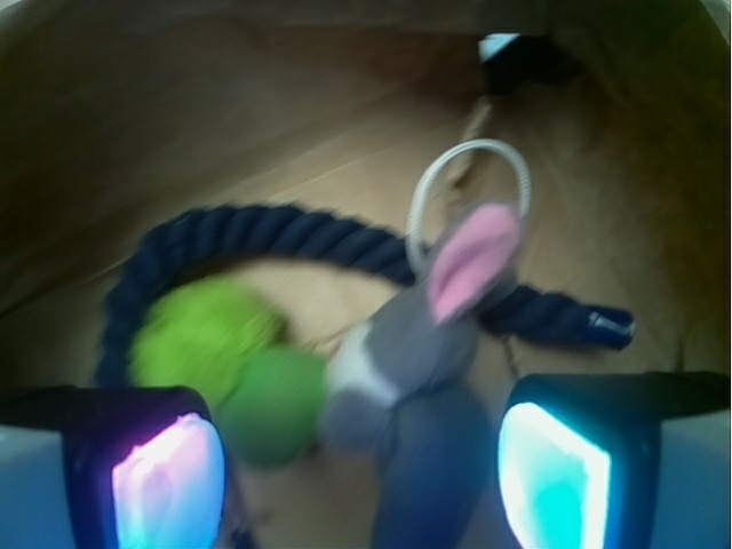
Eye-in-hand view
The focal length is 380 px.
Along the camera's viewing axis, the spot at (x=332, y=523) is 4.8 inches out.
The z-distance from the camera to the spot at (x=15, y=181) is 4.7 inches.
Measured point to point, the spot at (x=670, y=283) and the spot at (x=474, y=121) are 3.7 inches apart.
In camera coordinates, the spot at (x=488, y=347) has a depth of 5.1 inches.
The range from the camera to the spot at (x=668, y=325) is 5.0 inches.
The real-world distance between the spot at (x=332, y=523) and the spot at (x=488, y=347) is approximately 3.1 inches.
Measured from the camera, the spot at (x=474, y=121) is 5.7 inches away.
